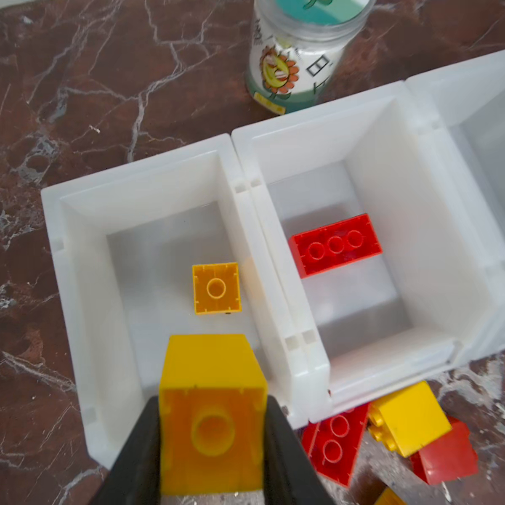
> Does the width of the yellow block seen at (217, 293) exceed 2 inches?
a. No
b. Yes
a
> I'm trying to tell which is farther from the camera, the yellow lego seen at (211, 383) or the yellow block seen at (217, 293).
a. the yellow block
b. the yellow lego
a
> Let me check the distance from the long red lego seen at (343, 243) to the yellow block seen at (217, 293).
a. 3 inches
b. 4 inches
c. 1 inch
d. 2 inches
b
